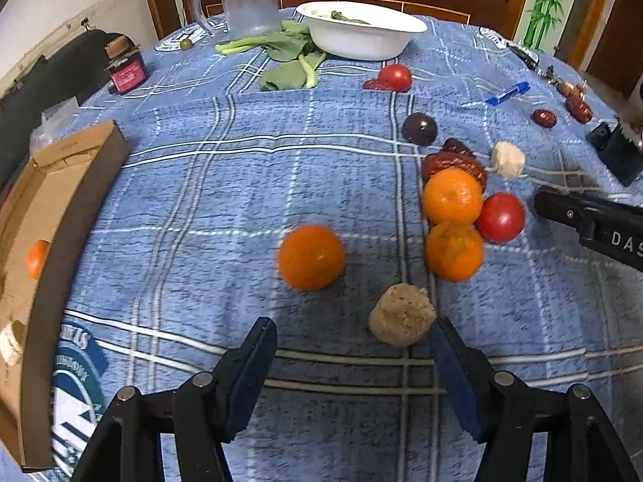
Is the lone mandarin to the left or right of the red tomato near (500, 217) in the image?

left

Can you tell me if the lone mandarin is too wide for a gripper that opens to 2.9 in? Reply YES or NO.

NO

